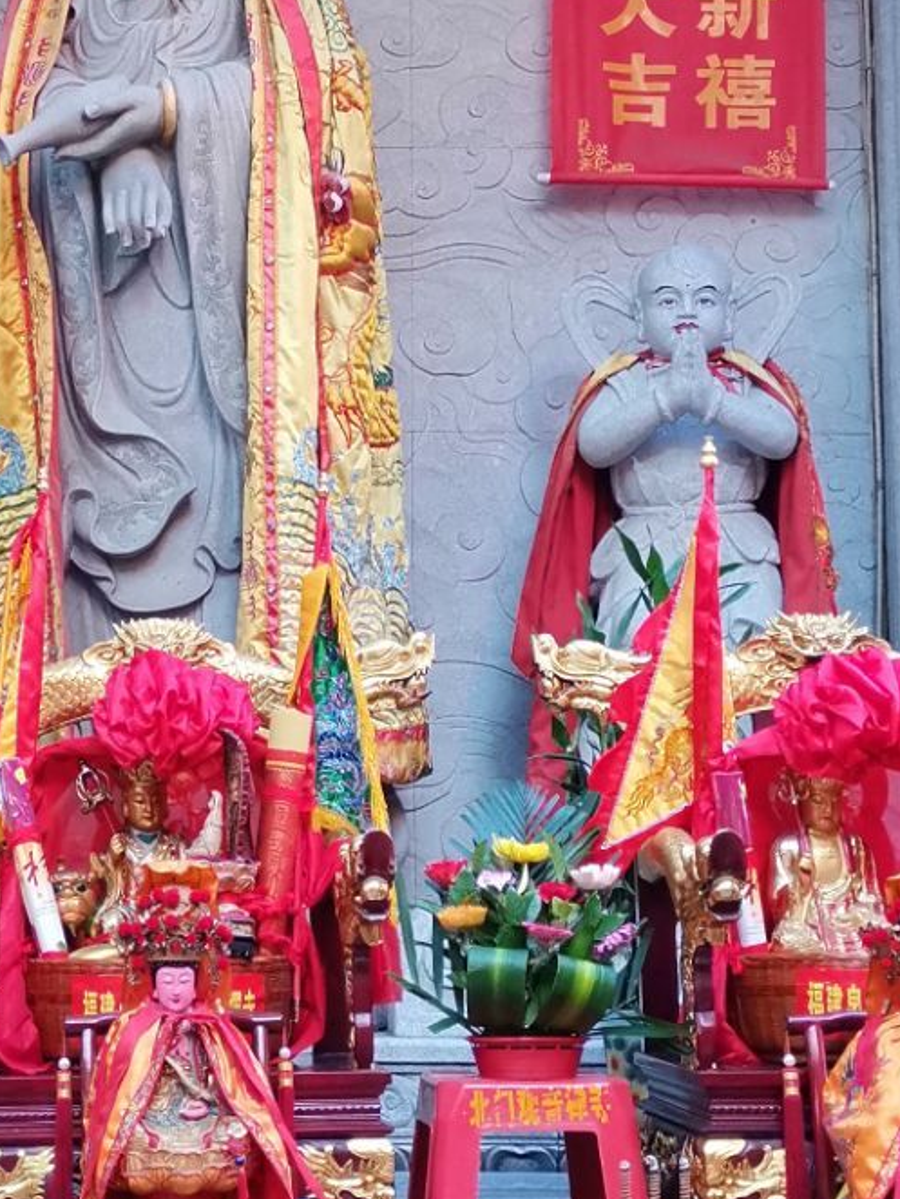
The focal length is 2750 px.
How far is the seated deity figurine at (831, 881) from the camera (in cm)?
421.1
